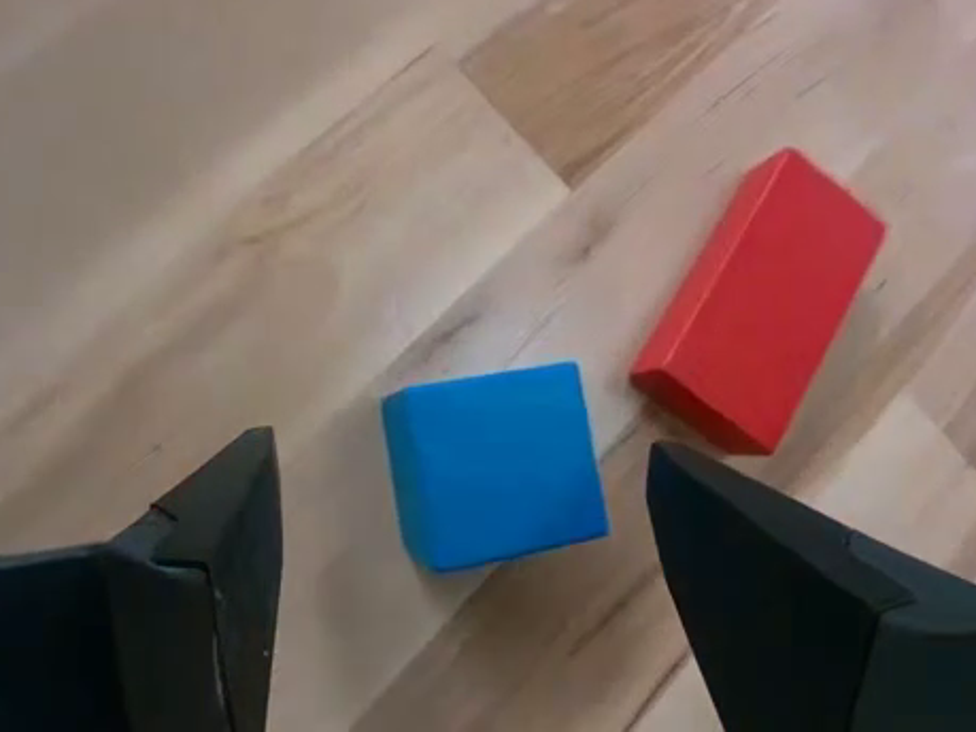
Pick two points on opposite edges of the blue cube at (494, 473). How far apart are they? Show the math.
Real size: about 2.9 cm
Endpoints: (477, 375), (510, 560)
Size in pixels = sqrt((510 - 477)^2 + (560 - 375)^2) = 188 px
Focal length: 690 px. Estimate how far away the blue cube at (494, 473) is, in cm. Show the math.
Distance = focal length * real size / size in pixels = 690 * 2.9 / 188 = 10.6 cm
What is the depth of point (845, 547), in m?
0.07
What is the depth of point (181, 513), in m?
0.07
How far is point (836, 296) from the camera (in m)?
0.14
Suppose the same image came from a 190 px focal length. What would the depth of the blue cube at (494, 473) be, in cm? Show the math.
Distance = focal length * real size / size in pixels = 190 * 2.9 / 188 = 2.9 cm
